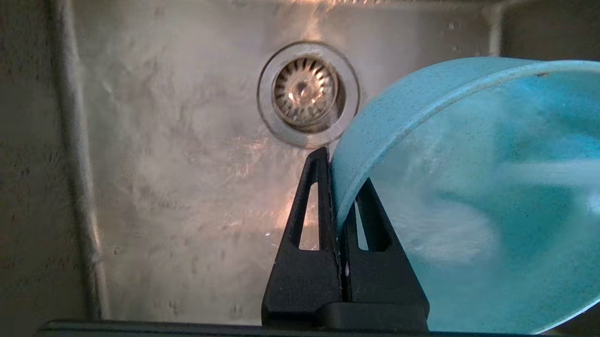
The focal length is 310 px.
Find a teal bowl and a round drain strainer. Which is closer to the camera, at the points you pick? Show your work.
Teal bowl: pixel (471, 143), depth ≈ 16.4 cm
Round drain strainer: pixel (305, 88), depth ≈ 33.9 cm
Compare the depths: 16.4 < 33.9
Closer: teal bowl
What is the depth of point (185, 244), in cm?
33.4
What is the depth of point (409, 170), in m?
0.172
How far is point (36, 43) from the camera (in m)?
0.253
